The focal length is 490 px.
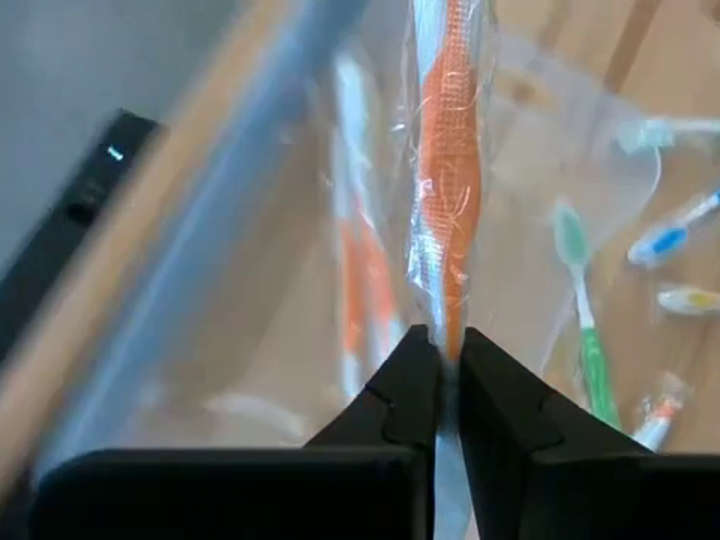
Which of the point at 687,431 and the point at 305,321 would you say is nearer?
the point at 305,321

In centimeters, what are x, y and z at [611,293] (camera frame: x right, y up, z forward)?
(13.4, -1.2, 24.7)

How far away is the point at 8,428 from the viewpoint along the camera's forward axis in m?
0.20

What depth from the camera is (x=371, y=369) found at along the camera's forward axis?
0.731ft

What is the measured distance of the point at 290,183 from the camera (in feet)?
0.75

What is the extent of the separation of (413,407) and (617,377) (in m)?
0.22

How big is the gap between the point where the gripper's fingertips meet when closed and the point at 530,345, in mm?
148

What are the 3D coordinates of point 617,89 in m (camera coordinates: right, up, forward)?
(0.142, 0.100, 0.256)

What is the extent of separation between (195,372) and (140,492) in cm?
19.2

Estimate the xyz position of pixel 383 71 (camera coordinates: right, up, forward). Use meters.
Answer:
(0.012, 0.097, 0.237)

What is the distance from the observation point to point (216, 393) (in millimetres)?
218

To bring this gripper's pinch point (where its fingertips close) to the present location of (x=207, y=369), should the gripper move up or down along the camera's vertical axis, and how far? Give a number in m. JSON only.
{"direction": "down", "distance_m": 0.024}

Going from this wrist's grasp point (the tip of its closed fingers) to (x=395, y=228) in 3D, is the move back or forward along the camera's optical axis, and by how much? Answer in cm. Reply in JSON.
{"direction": "forward", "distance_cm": 12.3}

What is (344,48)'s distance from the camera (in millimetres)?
232

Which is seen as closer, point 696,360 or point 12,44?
point 12,44

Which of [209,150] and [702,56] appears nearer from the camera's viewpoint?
[209,150]

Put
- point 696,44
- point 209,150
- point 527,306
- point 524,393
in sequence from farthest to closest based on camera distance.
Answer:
point 696,44 > point 527,306 > point 209,150 > point 524,393

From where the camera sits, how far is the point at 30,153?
223 mm

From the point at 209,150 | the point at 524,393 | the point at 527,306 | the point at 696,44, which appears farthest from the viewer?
the point at 696,44

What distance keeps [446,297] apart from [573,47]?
0.23 m

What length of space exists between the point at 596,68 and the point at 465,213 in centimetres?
22.0

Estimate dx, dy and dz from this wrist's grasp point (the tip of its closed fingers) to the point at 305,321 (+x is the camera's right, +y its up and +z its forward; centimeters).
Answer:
(-4.4, -0.4, 11.7)

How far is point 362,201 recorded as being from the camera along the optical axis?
232mm

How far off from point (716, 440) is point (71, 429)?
315mm

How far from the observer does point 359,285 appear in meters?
0.23

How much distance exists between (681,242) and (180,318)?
0.26 metres

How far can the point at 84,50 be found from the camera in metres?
0.23
